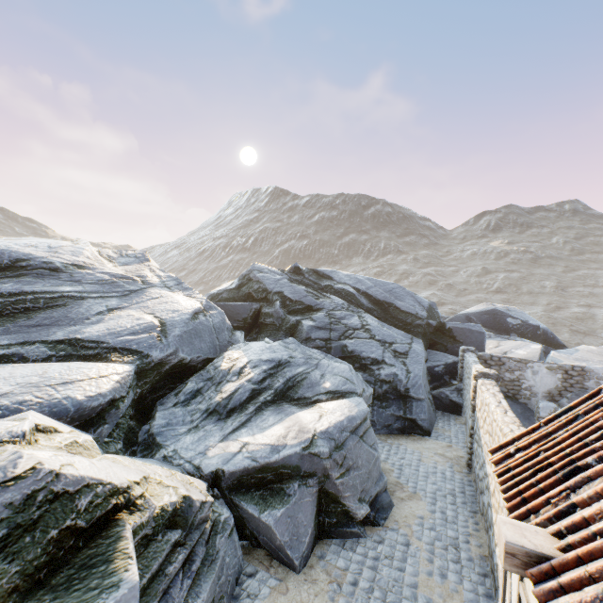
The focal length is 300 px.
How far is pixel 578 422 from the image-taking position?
3867 mm

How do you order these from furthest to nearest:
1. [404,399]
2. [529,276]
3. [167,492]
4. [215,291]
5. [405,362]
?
[529,276], [215,291], [405,362], [404,399], [167,492]

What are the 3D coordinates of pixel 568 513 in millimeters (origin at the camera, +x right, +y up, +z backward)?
(2549, -2027, -2877)

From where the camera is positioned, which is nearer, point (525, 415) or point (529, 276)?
point (525, 415)

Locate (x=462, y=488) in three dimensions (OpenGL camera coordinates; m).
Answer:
(4.65, -5.41, -8.73)

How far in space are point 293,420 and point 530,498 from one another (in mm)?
5264

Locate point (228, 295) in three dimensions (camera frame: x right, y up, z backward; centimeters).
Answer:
(-464, 39, -1917)

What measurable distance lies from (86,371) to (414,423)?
37.2ft

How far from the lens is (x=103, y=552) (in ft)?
9.95

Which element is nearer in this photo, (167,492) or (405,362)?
(167,492)

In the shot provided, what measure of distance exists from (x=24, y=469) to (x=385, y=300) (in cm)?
1744

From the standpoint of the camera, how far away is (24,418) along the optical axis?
4.21m

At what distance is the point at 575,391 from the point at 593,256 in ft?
276

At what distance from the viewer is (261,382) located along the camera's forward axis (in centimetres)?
922

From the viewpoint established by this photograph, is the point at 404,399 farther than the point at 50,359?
Yes

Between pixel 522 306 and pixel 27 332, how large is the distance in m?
60.0

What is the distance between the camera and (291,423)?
24.9 ft

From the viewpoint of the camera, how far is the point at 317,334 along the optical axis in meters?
14.2

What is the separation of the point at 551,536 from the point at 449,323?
16.1m

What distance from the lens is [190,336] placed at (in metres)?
9.88

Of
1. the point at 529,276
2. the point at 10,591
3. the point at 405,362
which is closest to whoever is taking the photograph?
the point at 10,591

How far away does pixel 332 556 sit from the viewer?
614 centimetres

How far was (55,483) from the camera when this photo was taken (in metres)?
2.98
